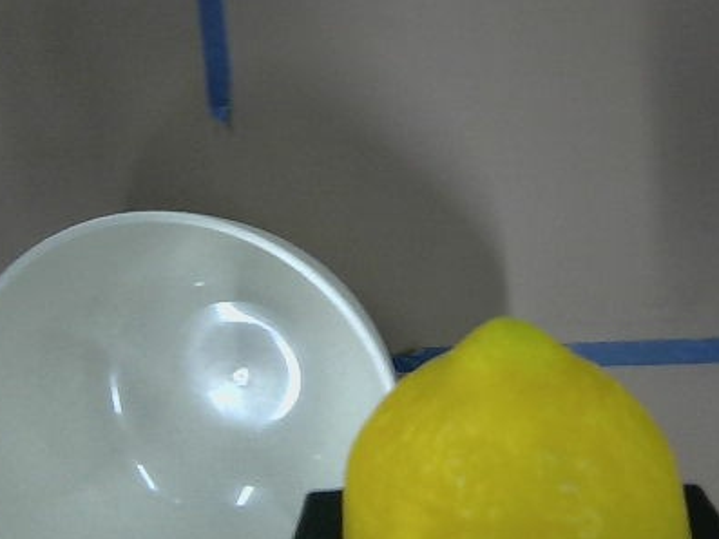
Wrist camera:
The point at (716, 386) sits 31.1 cm from the camera.
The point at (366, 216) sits 32.4 cm from the camera.
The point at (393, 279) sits 32.8 cm from the camera.
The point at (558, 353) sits 15.2 cm from the camera.
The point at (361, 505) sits 14.4 cm from the camera.
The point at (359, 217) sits 32.5 cm from the camera.
